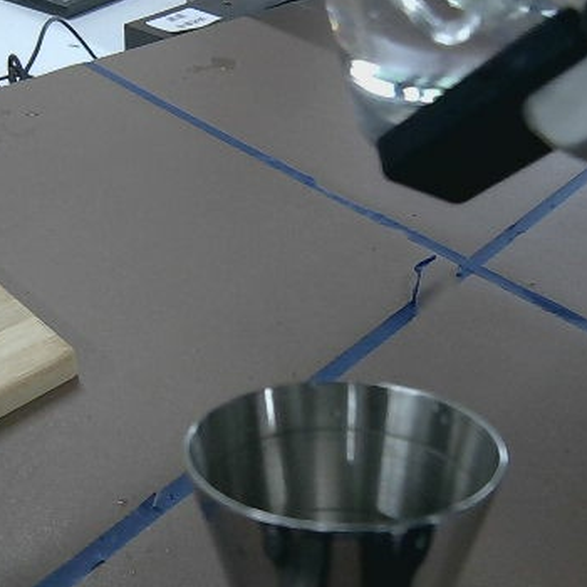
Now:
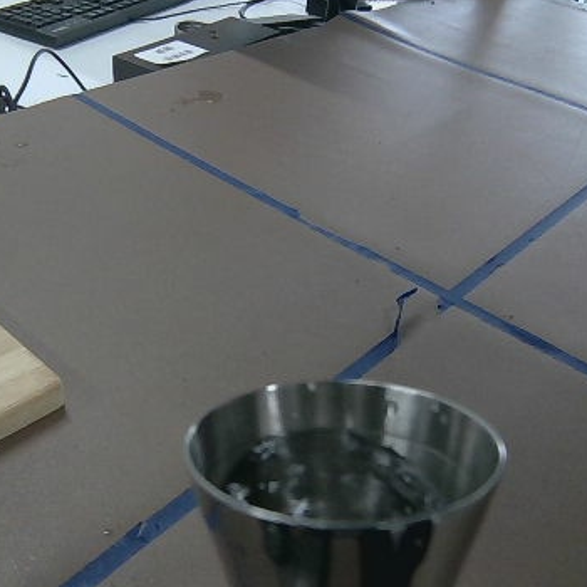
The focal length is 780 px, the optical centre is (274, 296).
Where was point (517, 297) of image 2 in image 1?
[538, 265]
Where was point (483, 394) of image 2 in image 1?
[504, 363]
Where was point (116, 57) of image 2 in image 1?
[128, 26]
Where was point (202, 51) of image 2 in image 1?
[214, 18]
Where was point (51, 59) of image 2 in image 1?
[62, 28]
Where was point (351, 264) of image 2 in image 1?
[367, 232]
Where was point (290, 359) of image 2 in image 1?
[306, 329]
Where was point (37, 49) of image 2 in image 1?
[47, 18]
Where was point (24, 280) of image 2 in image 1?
[35, 250]
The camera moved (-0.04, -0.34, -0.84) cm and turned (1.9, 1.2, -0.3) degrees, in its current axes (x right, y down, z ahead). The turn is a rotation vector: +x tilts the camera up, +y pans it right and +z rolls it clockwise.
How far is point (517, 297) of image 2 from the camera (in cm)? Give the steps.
Match in image 1: (538, 265)
Lens distortion: small
Corrected for the turn = (538, 265) rotated by (-1.9, -1.2, 0.3) degrees = (520, 292)
Disparity in y = 292 - 297 = -5 px, too small to triangulate
Depth by eye ≈ 51.4 cm
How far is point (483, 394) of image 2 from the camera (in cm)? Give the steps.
Match in image 1: (504, 363)
Lens distortion: small
Corrected for the turn = (504, 363) rotated by (-1.9, -1.2, 0.3) degrees = (487, 390)
Disparity in x = 487 - 483 = 4 px, too small to triangulate
Depth by eye ≈ 43.3 cm
